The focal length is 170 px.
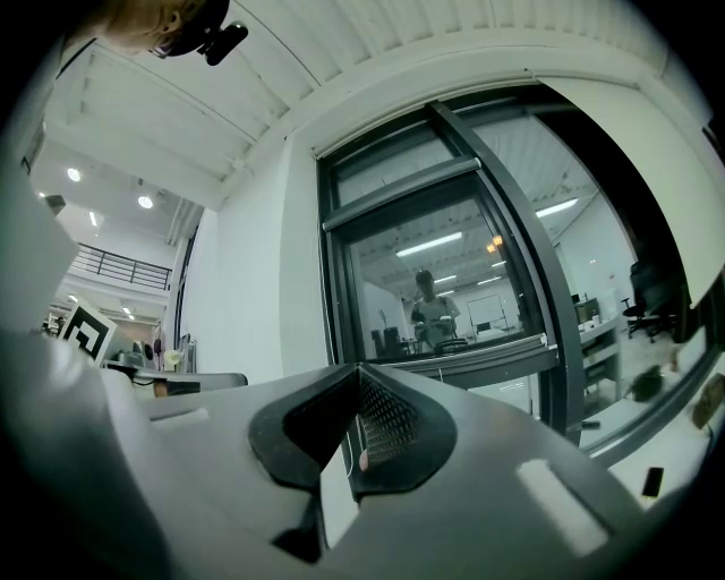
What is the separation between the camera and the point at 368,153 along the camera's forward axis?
977mm

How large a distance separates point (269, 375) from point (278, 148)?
1.426m

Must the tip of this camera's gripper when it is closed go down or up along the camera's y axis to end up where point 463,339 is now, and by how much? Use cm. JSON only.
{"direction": "down", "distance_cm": 12.8}

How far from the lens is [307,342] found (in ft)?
1.922

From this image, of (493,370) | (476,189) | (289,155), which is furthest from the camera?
(289,155)

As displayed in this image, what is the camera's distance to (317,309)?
68.0cm

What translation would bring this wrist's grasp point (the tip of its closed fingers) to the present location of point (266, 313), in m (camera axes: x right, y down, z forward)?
(-0.337, 0.038, 0.454)

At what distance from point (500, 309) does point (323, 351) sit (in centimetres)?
66.9

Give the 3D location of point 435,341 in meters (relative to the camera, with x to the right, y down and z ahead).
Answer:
(0.267, 0.198, 0.584)

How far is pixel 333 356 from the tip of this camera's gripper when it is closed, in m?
0.604

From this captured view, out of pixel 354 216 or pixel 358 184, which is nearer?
pixel 354 216

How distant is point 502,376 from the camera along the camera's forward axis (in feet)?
1.255

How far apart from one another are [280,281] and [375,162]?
96.3 cm

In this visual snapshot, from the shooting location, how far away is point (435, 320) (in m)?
0.602

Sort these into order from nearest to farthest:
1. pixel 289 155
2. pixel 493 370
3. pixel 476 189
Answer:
pixel 493 370
pixel 476 189
pixel 289 155

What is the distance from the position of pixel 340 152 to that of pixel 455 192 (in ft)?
2.826

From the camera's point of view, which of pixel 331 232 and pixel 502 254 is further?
pixel 331 232

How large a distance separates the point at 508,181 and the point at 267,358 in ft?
3.417

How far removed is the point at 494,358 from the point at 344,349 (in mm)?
531

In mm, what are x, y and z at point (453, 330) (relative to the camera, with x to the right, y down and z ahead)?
(325, 152, 561)

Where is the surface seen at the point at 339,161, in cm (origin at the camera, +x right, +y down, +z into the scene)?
(-16.8, -90.0, 104.5)

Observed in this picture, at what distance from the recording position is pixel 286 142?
0.873 meters

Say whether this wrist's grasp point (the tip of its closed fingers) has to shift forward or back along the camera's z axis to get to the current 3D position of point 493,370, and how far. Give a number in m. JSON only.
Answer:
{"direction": "forward", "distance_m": 0.295}

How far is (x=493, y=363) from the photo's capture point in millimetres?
407

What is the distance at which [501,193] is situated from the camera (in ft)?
1.492

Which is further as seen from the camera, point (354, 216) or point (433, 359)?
point (354, 216)

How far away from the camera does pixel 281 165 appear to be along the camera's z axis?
0.772 meters
